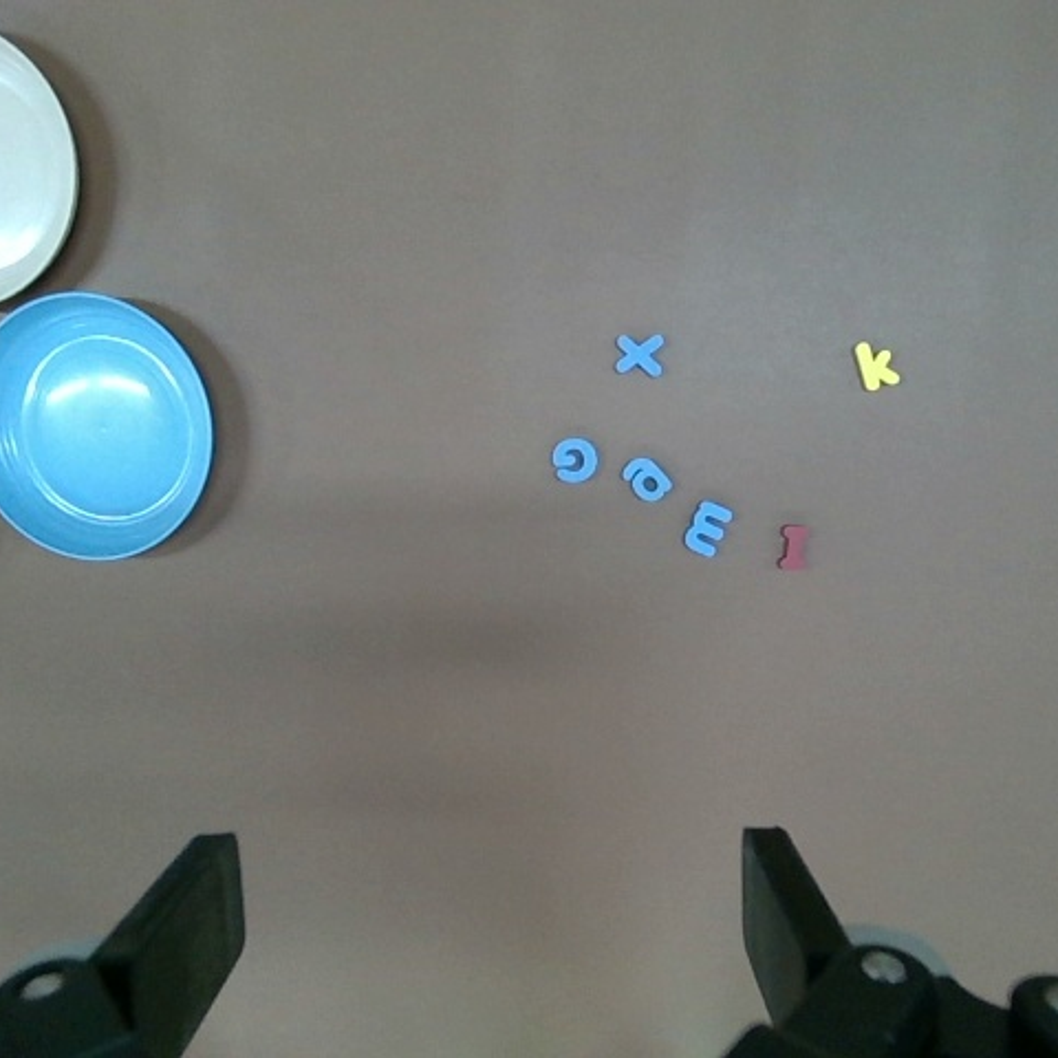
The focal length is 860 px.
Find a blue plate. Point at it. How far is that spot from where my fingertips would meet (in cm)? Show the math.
Where the fingertips would meet: pixel (492, 843), depth ≈ 16.4 cm
Blue plate: pixel (87, 413), depth ≈ 64.6 cm
Ahead = object depth - fingertip depth = 64.6 - 16.4 = 48.2 cm
Right of the fingertips ≈ -34.1 cm
Down from the fingertips ≈ -15.1 cm
Total distance = √(ahead² + right² + down²) = √(48.2² + (-34.1)² + (-15.1)²) = 60.9 cm
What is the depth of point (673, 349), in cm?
59.5
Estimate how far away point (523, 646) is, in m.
0.64
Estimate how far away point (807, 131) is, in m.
0.56
